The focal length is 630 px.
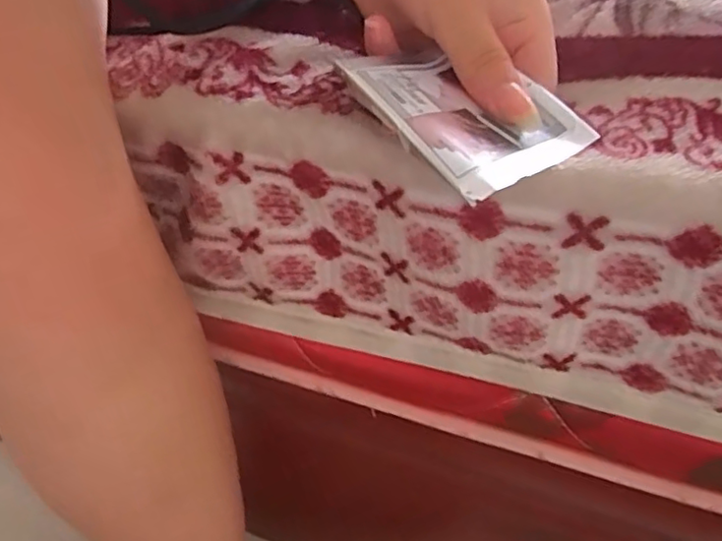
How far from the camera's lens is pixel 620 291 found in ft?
0.817

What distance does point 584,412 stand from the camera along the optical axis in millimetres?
302

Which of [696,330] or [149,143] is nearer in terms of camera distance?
[696,330]

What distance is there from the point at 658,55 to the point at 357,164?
130mm

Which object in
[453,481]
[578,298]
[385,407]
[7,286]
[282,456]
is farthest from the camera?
[282,456]

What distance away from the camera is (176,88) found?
0.279 m

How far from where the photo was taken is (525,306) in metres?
0.261

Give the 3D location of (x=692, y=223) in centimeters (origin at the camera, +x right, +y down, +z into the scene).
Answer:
(11.4, -1.6, 21.6)

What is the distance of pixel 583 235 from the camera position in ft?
0.761

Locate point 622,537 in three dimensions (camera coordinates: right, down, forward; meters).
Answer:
(0.157, 0.160, 0.378)

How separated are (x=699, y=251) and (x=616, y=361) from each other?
7.2 cm

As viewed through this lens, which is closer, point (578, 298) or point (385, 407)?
point (578, 298)

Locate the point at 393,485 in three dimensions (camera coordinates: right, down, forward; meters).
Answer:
(0.023, 0.148, 0.435)

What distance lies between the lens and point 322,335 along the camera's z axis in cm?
33.3

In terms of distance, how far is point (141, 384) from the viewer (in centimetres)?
26.4

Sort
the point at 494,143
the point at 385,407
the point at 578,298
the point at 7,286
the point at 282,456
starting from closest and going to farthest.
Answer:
1. the point at 7,286
2. the point at 494,143
3. the point at 578,298
4. the point at 385,407
5. the point at 282,456

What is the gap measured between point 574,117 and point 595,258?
0.182 ft

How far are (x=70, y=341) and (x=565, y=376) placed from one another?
0.209 m

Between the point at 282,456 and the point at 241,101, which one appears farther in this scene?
the point at 282,456

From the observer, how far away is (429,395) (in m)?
0.337

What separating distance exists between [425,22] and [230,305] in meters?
0.177

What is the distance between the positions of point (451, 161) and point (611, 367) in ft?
0.425

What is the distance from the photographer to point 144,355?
0.841ft
